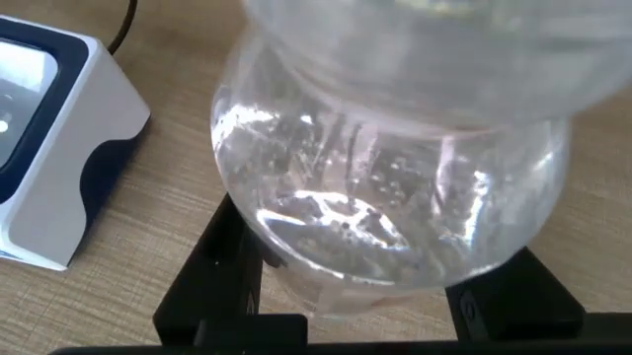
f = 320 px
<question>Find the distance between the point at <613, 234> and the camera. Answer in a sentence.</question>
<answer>The camera sees the point at <613, 234> at a depth of 22.8cm.</answer>
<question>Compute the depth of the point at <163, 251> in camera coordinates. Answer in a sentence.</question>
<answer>The point at <163, 251> appears at a camera distance of 18.5cm.</answer>
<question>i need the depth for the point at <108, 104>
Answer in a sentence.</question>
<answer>From the viewpoint of this photo, the point at <108, 104> is 17.1cm away.</answer>
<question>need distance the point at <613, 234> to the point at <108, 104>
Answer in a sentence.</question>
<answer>The point at <613, 234> and the point at <108, 104> are 33.9cm apart.</answer>
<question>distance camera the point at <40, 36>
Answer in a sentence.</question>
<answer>The point at <40, 36> lies at roughly 15.5cm from the camera.</answer>
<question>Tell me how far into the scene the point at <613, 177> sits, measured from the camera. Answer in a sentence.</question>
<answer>The distance from the camera to the point at <613, 177> comes out to 24.5cm.</answer>
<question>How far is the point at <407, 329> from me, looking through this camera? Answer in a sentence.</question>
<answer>The point at <407, 329> has a depth from the camera of 18.6cm.</answer>
